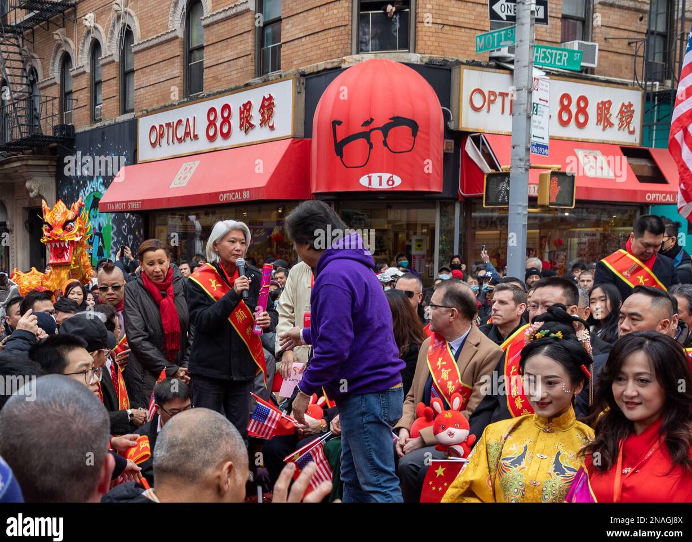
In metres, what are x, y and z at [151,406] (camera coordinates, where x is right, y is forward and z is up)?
(-1.40, 5.32, -0.98)

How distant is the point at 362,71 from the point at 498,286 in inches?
287

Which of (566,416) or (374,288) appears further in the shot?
(374,288)

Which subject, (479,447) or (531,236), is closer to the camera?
(479,447)

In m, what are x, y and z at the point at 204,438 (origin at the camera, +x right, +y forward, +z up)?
(-0.47, 2.45, -0.56)

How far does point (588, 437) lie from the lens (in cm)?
343

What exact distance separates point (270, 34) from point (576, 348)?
1244 centimetres

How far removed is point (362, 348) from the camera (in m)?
4.09

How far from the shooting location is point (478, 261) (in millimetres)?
12997

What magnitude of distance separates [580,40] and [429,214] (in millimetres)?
4361

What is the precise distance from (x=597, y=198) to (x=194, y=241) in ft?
29.4

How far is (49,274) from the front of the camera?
34.1 ft

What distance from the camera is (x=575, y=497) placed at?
124 inches

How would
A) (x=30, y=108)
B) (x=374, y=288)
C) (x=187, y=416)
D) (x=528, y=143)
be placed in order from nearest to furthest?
(x=187, y=416)
(x=374, y=288)
(x=528, y=143)
(x=30, y=108)

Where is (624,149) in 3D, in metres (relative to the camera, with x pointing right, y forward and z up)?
(5.35, 14.14, 2.33)

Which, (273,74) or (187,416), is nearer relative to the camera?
(187,416)

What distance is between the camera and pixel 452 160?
41.0 feet

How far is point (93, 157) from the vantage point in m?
20.1

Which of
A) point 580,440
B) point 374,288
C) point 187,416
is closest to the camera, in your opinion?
point 187,416

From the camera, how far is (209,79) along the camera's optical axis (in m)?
15.9

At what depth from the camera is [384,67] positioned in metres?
11.9

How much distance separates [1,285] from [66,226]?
74.7 inches

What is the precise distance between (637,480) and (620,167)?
38.4 ft
